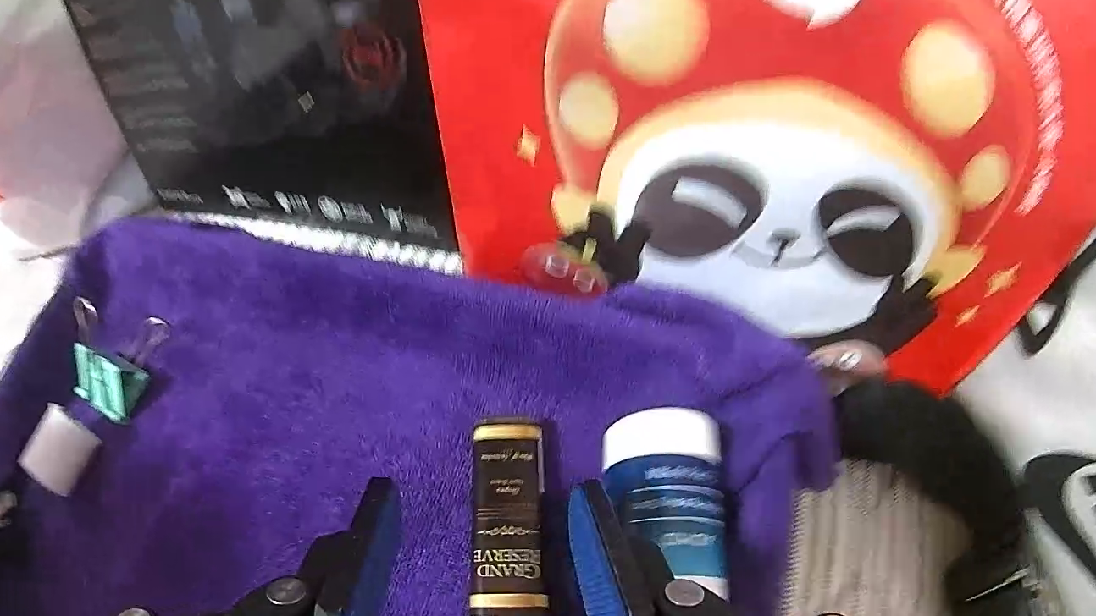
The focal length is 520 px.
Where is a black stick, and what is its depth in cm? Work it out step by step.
Position in the image: (506, 539)
Edge pixels: (471, 539), (543, 536)
Span in pixels = √((543 - 471)² + (539 - 536)²) = 72 px
Physical span ≈ 2.2 cm
Depth = focal length · physical span / span in pixels = 520 · 2.2 / 72 = 15.9 cm
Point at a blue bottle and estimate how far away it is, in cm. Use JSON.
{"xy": [670, 505], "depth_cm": 12.9}
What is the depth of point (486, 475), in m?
0.161
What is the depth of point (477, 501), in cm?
15.7
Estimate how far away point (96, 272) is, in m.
0.216
